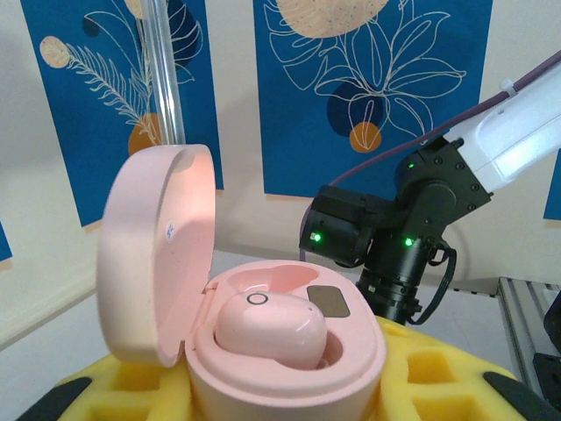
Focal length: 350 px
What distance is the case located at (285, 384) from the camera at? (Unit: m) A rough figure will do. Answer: 0.05
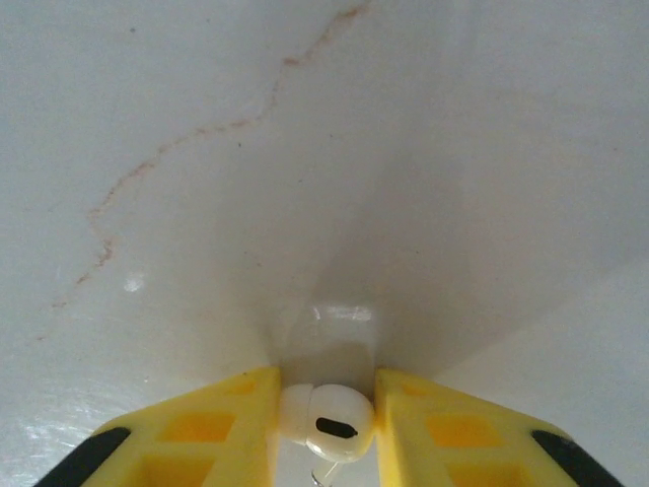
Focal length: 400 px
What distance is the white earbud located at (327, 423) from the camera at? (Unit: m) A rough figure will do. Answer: 0.08
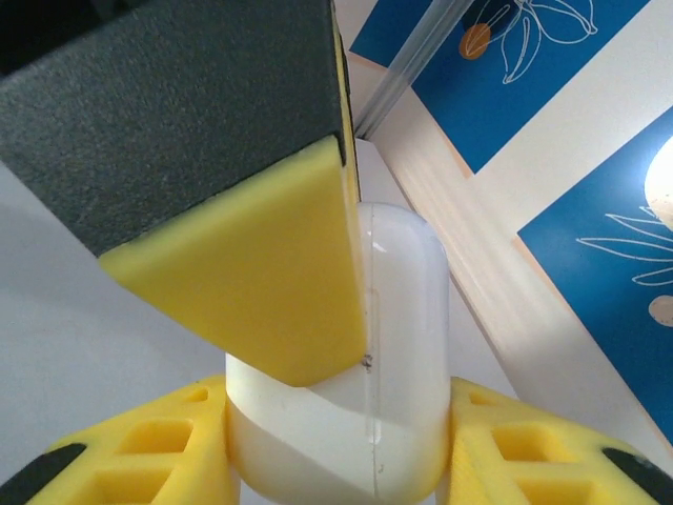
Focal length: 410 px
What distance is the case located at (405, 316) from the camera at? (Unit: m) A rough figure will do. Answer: 0.07
